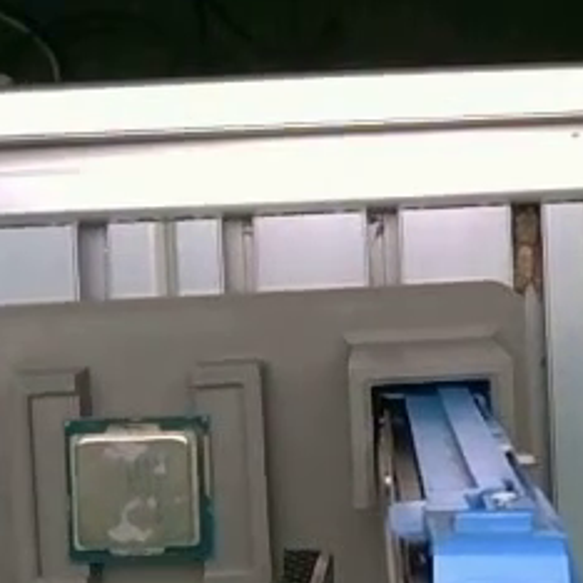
> If the processor chip @ (x=143, y=489) is handed over to where the disk sits, which way does it travel in the image, right or left?
right
> If the disk rolls and bumps the processor chip @ (x=143, y=489), does the processor chip @ (x=143, y=489) get pushed right or left as the camera sees it?
left
> With sorted(objs, key=lambda o: o.x), would the grey holder tray @ (x=125, y=335) appear after or before a detection at the image's centre column?
before
